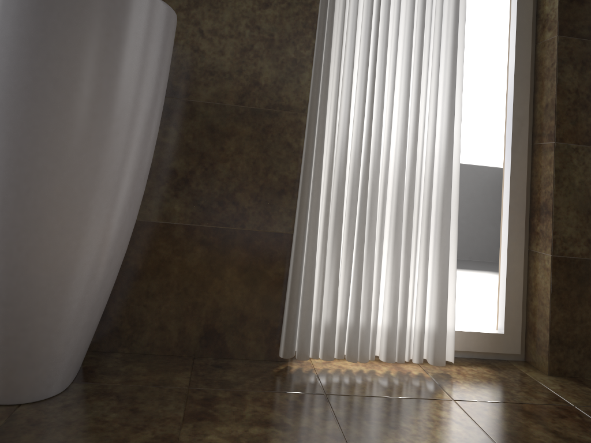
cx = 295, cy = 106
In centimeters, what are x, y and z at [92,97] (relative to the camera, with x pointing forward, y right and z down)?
(103, -42, -2)

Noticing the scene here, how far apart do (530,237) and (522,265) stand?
0.10m

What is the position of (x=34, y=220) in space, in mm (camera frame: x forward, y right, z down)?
(991, -519, 225)

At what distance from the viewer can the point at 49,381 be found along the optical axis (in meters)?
1.06

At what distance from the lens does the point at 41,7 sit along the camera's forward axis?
3.31 ft

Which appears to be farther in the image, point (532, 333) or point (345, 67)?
point (532, 333)

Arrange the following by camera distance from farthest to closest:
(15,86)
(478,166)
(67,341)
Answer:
(478,166)
(67,341)
(15,86)

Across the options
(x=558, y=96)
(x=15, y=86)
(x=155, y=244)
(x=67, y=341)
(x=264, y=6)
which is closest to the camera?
(x=15, y=86)

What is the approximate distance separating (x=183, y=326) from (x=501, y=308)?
1024 mm

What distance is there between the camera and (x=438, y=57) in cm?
155

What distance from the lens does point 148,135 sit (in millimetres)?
1167

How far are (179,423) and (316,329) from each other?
47 centimetres

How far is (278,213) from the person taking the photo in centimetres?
146

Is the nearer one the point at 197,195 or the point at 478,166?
the point at 197,195

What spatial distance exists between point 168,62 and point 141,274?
2.00 feet

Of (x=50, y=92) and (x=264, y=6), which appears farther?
(x=264, y=6)

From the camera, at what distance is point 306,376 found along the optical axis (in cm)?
132

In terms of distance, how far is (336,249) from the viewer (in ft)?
4.64

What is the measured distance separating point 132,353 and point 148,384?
205 millimetres

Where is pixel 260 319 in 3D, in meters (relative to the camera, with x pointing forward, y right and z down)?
(1.42, -0.10, 0.61)

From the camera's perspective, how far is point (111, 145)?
1066mm

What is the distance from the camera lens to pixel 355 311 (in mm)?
1402

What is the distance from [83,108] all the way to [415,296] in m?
1.07
